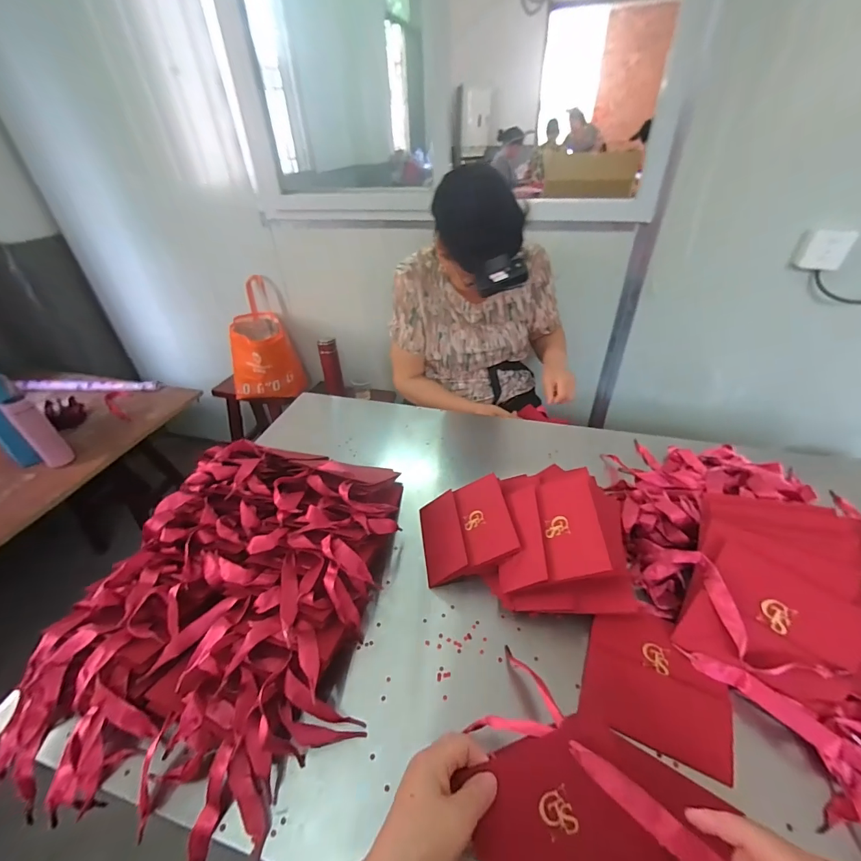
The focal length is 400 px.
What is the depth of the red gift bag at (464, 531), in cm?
58.1
